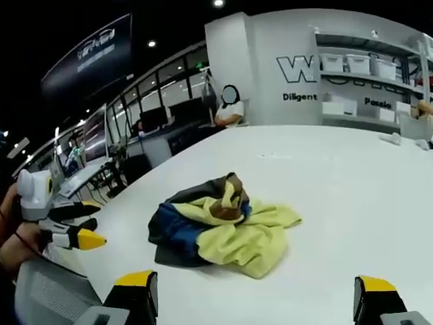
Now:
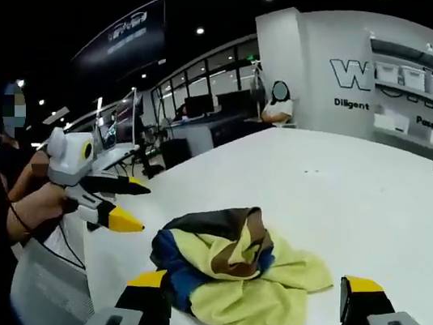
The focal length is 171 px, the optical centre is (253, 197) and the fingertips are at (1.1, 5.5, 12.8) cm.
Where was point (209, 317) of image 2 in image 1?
[215, 253]
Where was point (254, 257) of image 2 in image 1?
[237, 205]
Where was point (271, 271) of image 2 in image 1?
[252, 218]
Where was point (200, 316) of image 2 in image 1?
[206, 256]
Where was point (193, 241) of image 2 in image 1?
[188, 205]
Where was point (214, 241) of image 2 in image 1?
[206, 200]
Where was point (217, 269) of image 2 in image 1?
[214, 212]
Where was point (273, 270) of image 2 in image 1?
[252, 217]
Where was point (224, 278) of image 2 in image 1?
[219, 223]
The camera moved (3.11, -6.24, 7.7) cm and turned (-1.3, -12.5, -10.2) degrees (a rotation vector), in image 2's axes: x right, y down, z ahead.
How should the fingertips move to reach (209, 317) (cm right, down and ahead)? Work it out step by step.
In image 1: (215, 253)
Lens distortion: too large to triangulate
Estimated depth ≈ 13.9 cm
Right of the camera ≈ -4.5 cm
Down from the camera ≈ 12.1 cm
Offset = (right, down, depth) − fingertips = (-4.5, 12.1, 13.9) − (1.1, 5.5, 12.8) = (-5.6, 6.6, 1.1) cm
Between the fingers? no
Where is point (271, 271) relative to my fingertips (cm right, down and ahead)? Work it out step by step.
In image 1: (252, 218)
Lens distortion: too large to triangulate
Estimated depth ≈ 20.2 cm
Right of the camera ≈ 2.3 cm
Down from the camera ≈ 9.4 cm
Offset = (right, down, depth) − fingertips = (2.3, 9.4, 20.2) − (1.1, 5.5, 12.8) = (1.2, 3.9, 7.4) cm
Between the fingers? no
